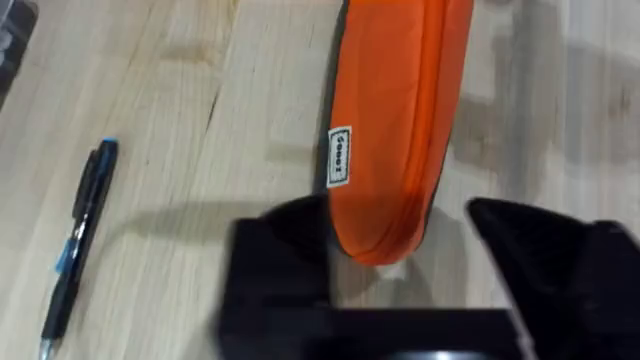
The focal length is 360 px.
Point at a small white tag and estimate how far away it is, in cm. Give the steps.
Position in the image: (338, 164)
Opposite edges: (338, 185), (340, 127)
Apparent size = sqrt((340 - 338)^2 + (185 - 127)^2) = 58 px
Actual size ≈ 3.7 cm
Distance from the camera = focal length * actual size / apparent size = 360 * 3.7 / 58 = 23.0 cm
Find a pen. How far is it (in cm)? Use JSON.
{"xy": [101, 163], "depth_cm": 24.3}
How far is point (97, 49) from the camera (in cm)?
26.7
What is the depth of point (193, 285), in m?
0.243
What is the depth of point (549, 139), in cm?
30.0
